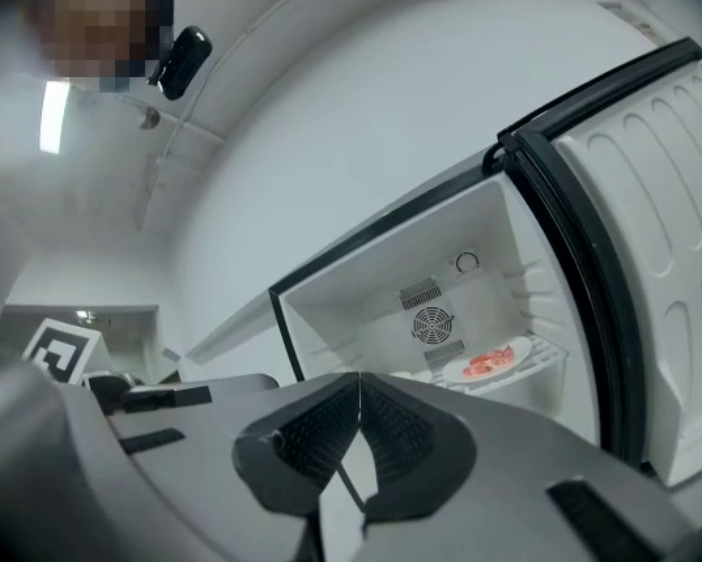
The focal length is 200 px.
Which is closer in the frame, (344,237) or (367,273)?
(367,273)

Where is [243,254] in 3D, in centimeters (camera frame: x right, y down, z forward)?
(-65.0, -16.0, 111.8)

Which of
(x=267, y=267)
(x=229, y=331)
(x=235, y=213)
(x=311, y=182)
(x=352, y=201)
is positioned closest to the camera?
(x=352, y=201)

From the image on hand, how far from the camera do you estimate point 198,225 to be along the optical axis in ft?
5.09

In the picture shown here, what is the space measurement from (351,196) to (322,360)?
0.65m

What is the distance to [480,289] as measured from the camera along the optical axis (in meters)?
0.36

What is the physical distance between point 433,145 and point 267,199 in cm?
88.2

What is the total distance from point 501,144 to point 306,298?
0.35 metres

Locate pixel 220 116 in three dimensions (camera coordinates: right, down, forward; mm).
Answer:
(-1149, -1412, 1246)

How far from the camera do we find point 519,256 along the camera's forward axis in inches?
8.63

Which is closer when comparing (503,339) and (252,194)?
(503,339)

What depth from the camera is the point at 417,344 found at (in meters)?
0.41

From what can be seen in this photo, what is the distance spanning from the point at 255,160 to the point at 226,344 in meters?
1.45

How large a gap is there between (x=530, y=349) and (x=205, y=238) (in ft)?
6.45

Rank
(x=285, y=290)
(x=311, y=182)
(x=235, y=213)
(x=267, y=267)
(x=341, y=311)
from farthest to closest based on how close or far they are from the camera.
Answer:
(x=235, y=213) → (x=267, y=267) → (x=311, y=182) → (x=341, y=311) → (x=285, y=290)

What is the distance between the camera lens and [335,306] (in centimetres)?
44.2

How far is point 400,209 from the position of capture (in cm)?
23.5

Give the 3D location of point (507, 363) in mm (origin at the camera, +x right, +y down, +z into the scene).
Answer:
(216, 116, 218)

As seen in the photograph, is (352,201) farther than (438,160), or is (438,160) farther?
(352,201)

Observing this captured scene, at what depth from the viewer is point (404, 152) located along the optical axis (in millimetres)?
657

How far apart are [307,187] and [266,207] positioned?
1.026 feet

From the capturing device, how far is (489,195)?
0.648 feet

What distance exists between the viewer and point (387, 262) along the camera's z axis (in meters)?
0.33
